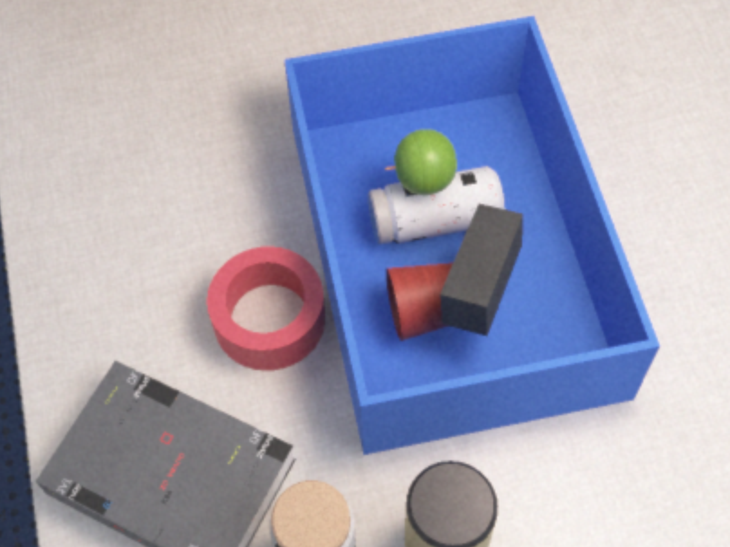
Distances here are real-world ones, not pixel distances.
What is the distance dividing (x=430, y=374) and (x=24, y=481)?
1148 millimetres

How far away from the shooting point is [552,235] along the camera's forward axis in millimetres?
1154

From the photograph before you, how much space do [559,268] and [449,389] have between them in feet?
0.81

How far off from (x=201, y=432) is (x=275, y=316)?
15.0 cm

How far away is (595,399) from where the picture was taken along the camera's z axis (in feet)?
3.44

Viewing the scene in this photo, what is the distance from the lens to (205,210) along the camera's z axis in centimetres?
117.9

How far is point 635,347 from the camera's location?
0.96 m

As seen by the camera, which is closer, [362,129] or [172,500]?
[172,500]

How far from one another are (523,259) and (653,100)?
0.839 ft

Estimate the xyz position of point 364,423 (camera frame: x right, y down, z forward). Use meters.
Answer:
(-0.001, 0.129, 0.978)

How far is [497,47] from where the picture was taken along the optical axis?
3.826 feet

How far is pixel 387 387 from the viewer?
3.534 feet

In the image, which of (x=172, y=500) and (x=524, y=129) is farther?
(x=524, y=129)

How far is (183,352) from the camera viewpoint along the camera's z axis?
3.612 feet

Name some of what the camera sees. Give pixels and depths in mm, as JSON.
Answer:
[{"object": "book", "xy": [168, 472], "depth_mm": 1006}, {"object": "block", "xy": [481, 269], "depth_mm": 1009}, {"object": "jar", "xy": [313, 537], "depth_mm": 899}]

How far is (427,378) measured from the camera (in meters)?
1.08

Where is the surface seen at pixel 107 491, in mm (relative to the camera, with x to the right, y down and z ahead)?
(-227, 192, 998)
